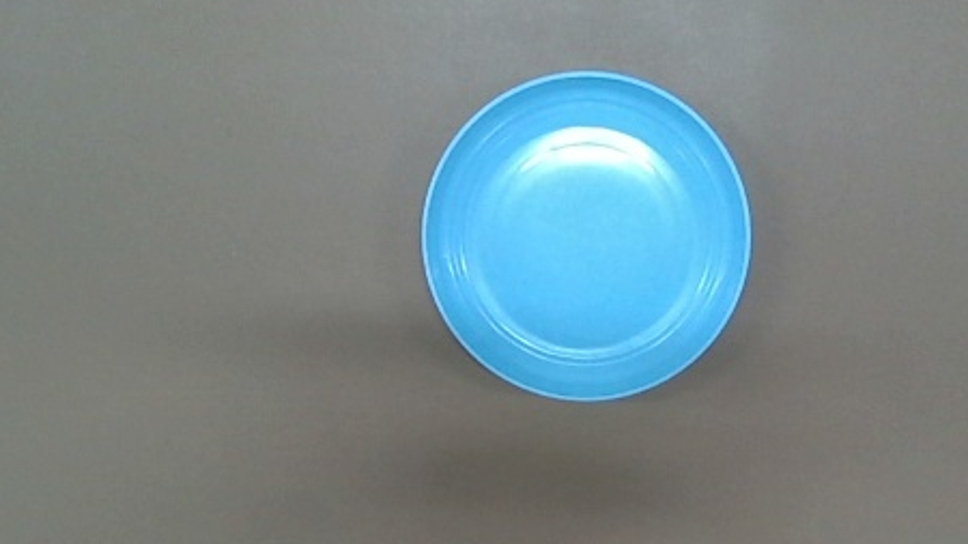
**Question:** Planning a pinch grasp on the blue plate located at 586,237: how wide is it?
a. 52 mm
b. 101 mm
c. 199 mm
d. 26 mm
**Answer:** c. 199 mm

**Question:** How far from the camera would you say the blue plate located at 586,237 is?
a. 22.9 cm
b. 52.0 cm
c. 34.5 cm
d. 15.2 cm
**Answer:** b. 52.0 cm

